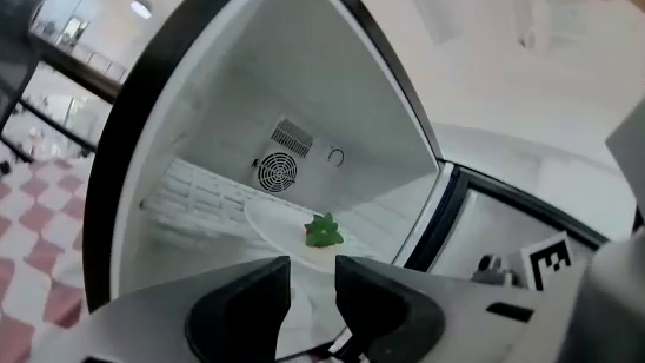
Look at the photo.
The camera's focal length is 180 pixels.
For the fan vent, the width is 3.1 inches.
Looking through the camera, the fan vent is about 13.2 inches away.
